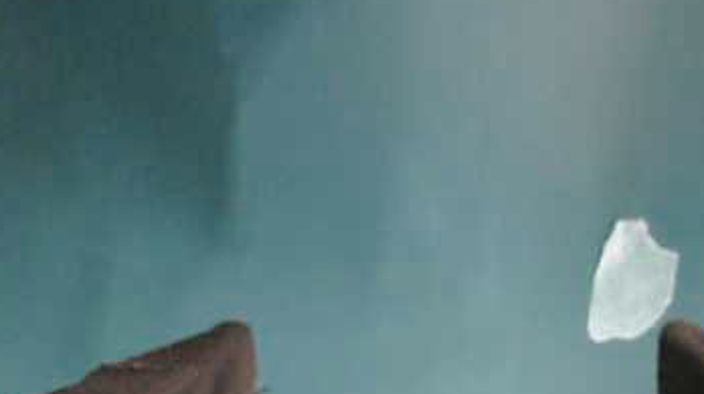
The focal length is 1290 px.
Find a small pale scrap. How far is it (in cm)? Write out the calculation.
Location: (634, 285)
Endpoints: (627, 338), (642, 222)
Size in the image = sqrt((642 - 627)^2 + (338 - 222)^2) = 117 px
Real size: about 1.7 cm
Distance from the camera = focal length * real size / size in the image = 1290 * 1.7 / 117 = 18.7 cm
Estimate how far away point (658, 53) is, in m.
0.188
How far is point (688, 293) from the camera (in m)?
0.187
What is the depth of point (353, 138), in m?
0.187
